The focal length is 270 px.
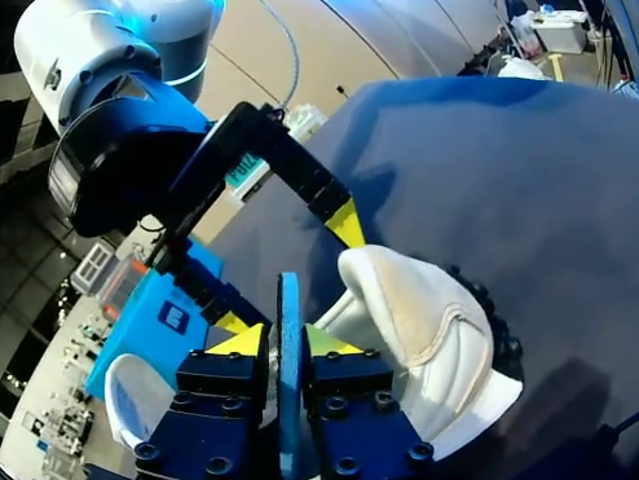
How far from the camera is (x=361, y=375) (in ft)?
0.245

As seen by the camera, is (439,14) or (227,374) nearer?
(227,374)

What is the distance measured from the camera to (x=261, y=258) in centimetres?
50.3

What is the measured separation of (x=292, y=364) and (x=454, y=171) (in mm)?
260

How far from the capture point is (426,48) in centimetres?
163.3

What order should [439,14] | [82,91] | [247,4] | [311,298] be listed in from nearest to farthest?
1. [82,91]
2. [311,298]
3. [247,4]
4. [439,14]

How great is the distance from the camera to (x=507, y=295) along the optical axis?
15.1cm

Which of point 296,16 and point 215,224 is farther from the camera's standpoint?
point 215,224

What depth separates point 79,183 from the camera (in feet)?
0.236

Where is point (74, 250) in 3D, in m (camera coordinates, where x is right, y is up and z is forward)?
(-6.184, -0.406, 4.896)

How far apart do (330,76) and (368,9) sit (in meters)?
0.622

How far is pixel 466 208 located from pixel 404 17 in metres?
2.104

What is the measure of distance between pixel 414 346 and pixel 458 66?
2493 millimetres

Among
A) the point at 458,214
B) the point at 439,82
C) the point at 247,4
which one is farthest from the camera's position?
the point at 247,4

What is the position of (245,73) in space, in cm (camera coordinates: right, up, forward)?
(-51.4, 121.5, 167.1)

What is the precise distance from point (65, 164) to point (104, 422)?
283.27 inches

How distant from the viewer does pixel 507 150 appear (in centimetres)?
21.5

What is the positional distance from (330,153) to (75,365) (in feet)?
28.362

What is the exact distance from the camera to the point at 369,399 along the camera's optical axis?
0.228ft

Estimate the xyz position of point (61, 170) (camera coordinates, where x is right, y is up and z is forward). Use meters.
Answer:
(-0.102, 0.026, 0.070)

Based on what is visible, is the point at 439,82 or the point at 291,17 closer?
the point at 439,82

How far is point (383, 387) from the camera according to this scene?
0.074 metres

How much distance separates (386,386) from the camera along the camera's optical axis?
0.244 feet
